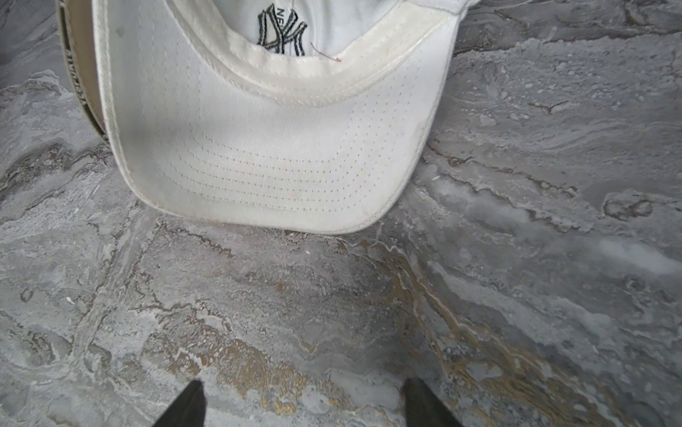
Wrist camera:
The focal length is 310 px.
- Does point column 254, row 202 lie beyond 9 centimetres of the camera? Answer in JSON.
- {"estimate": true}
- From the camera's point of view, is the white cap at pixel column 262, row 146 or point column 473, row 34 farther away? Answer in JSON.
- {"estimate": "point column 473, row 34"}
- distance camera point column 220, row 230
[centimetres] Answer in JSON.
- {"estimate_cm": 22.9}
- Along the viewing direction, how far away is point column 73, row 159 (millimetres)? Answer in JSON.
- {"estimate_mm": 290}
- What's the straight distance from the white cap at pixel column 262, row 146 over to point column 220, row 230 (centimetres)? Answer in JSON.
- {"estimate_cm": 7.8}
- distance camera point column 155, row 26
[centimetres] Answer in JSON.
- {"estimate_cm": 13.3}
